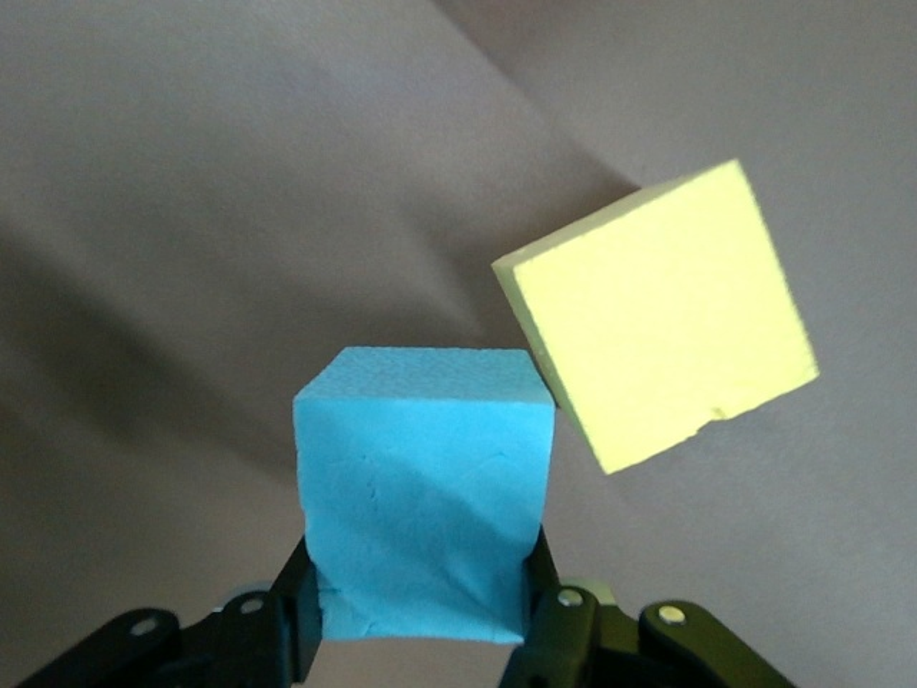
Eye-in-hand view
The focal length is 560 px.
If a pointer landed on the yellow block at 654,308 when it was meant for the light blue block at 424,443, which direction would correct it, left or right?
Left

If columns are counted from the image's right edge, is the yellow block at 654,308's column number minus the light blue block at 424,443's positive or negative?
Negative

